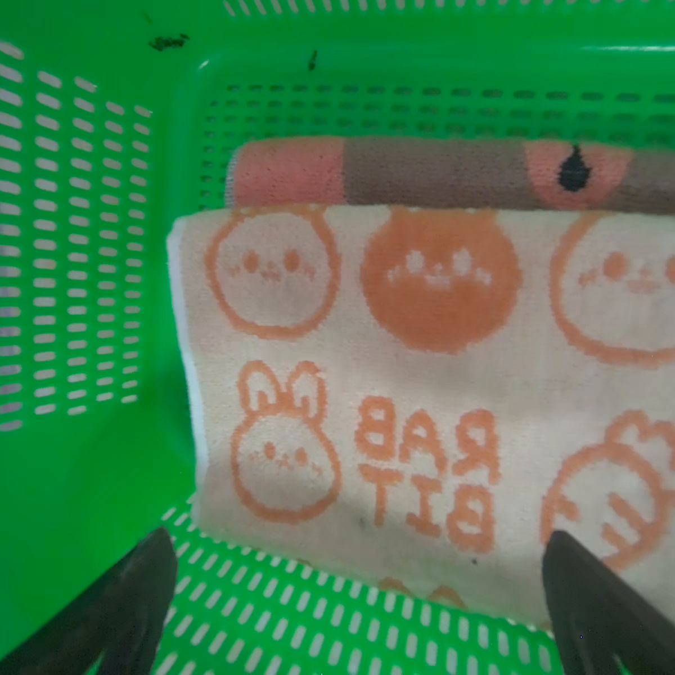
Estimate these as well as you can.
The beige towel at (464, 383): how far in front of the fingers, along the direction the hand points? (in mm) 47
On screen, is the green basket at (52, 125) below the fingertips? no
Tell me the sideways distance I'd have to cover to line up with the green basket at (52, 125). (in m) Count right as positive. -0.107
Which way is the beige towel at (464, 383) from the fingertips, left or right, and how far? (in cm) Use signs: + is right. 3.9
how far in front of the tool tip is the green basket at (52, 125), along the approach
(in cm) 9.4
